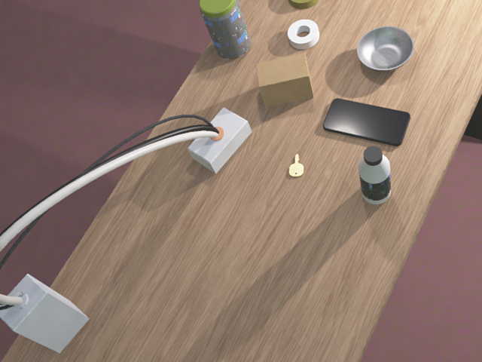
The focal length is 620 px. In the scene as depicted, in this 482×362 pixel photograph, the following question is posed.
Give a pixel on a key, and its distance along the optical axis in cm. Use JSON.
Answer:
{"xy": [296, 168], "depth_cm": 116.9}

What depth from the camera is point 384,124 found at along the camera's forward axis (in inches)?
45.82

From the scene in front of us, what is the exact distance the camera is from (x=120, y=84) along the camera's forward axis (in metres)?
2.631

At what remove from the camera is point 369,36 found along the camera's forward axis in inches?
49.10

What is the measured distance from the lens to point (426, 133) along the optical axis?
1.143m

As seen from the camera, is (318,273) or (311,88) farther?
(311,88)

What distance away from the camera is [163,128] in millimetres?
1290

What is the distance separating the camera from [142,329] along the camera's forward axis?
1.092 metres

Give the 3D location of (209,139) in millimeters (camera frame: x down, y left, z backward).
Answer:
(-81, 60, -1198)

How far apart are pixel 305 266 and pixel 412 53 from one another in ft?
1.525

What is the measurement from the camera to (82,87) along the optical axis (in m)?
2.673

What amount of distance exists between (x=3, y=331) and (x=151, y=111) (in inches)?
39.44

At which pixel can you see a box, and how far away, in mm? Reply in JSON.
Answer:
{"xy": [284, 80], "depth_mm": 1187}

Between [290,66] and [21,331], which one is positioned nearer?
[21,331]

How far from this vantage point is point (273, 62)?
1213 millimetres

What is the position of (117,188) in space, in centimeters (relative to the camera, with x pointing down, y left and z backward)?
(1.6, 24.8, -124.5)

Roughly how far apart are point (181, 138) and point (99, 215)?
25.9 centimetres

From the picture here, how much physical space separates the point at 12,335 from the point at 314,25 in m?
1.575

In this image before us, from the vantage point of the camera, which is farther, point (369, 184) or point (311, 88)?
point (311, 88)
